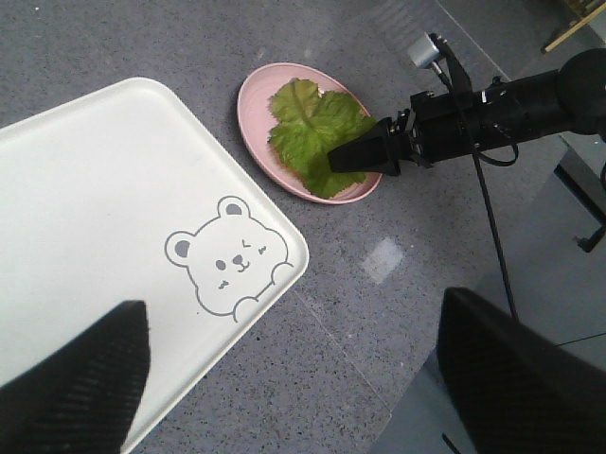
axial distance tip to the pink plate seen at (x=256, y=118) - 17.3 inches
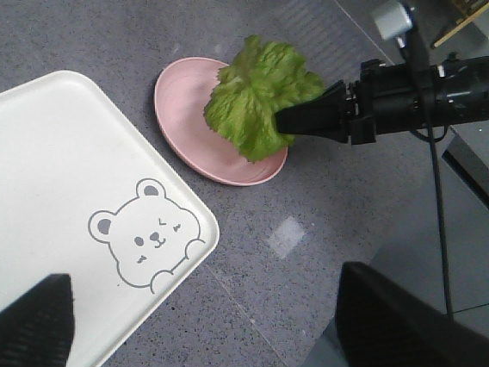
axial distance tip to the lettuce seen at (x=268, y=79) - 15.0 inches
